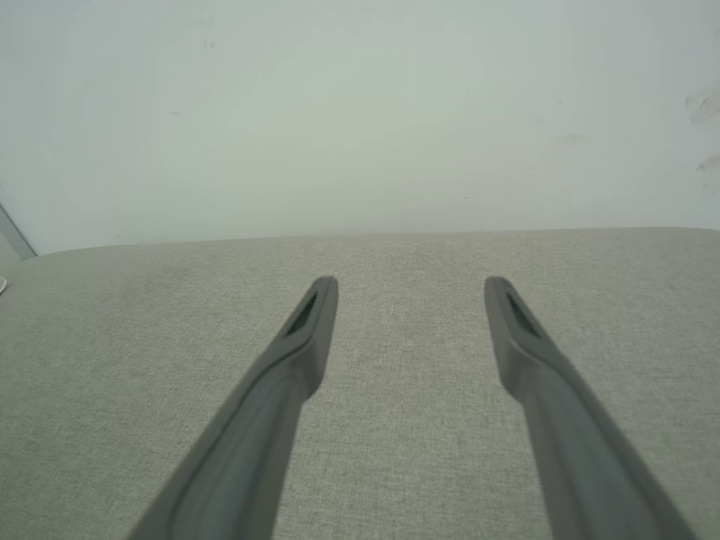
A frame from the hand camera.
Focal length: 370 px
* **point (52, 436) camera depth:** 28.5 cm
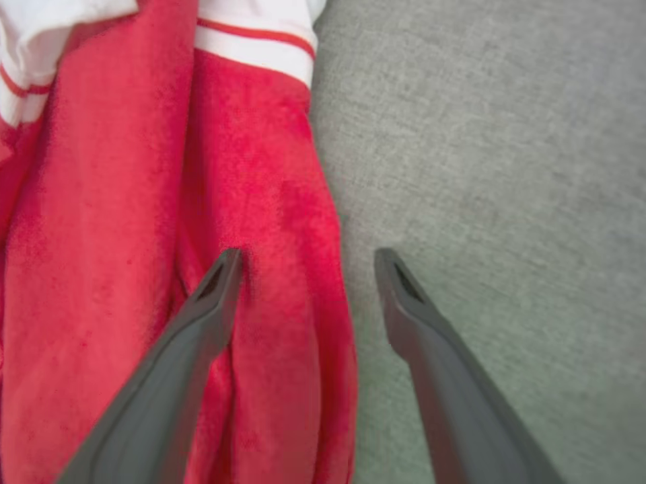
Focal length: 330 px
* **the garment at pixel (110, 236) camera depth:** 9.3 cm
